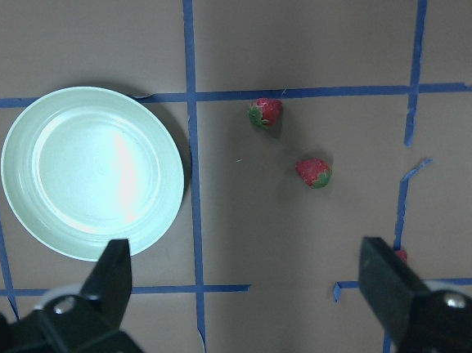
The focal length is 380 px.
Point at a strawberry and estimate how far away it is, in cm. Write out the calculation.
Position in the image: (265, 111)
Opposite edges: (248, 111), (278, 114)
Size in pixels = sqrt((278 - 248)**2 + (114 - 111)**2) = 30 px
True size ~ 3.1 cm
Distance = focal length * true size / size in pixels = 380 * 3.1 / 30 = 39.3 cm
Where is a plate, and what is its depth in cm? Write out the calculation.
Position in the image: (92, 168)
Opposite edges: (3, 186), (180, 158)
Size in pixels = sqrt((180 - 3)**2 + (186 - 158)**2) = 179 px
True size ~ 19.4 cm
Distance = focal length * true size / size in pixels = 380 * 19.4 / 179 = 41.2 cm
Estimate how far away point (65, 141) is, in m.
0.42
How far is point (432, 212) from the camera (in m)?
0.44
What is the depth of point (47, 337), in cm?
8.9
